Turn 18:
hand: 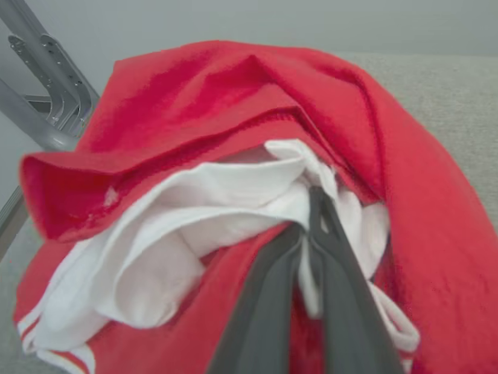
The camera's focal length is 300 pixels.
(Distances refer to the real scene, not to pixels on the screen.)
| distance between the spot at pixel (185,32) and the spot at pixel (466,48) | 483 millimeters |
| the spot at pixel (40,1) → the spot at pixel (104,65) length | 141 millimeters |
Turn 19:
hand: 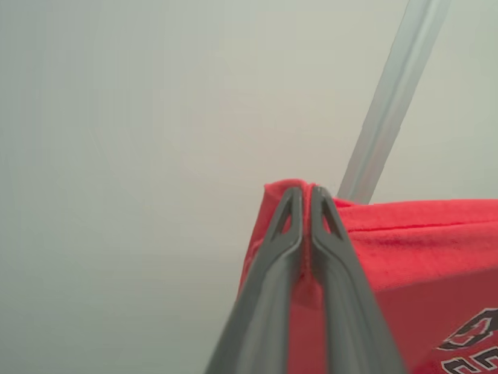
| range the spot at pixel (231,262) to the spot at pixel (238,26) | 328 millimeters |
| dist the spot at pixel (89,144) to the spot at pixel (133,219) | 105 millimeters |
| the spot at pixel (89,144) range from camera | 368 millimeters |
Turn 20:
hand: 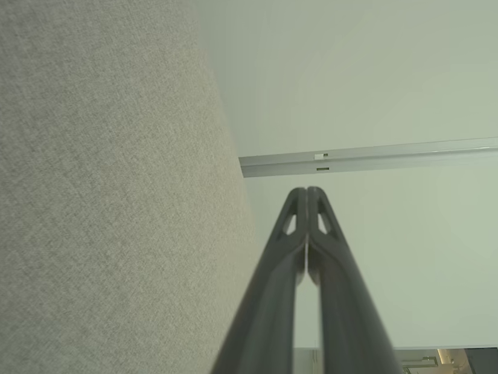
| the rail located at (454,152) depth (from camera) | 657 millimeters |
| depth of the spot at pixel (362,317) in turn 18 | 59 millimeters |
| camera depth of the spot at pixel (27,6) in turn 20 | 158 millimeters |
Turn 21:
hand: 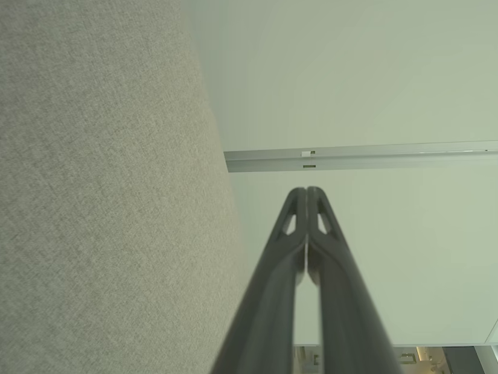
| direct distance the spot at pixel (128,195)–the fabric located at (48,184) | 64 millimeters |
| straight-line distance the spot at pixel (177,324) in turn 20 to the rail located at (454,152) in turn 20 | 718 millimeters |
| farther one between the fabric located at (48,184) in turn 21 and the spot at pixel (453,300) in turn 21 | the spot at pixel (453,300) in turn 21 |
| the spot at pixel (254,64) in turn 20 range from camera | 658 millimeters |
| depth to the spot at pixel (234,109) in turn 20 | 733 millimeters |
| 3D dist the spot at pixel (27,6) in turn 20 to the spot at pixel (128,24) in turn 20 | 80 millimeters |
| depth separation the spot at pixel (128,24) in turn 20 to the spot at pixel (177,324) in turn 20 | 41 millimeters |
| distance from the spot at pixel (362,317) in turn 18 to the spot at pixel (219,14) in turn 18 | 540 millimeters |
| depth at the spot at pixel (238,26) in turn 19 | 347 millimeters |
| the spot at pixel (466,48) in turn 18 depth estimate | 422 millimeters |
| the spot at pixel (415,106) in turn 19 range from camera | 430 millimeters |
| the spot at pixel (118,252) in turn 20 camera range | 210 millimeters |
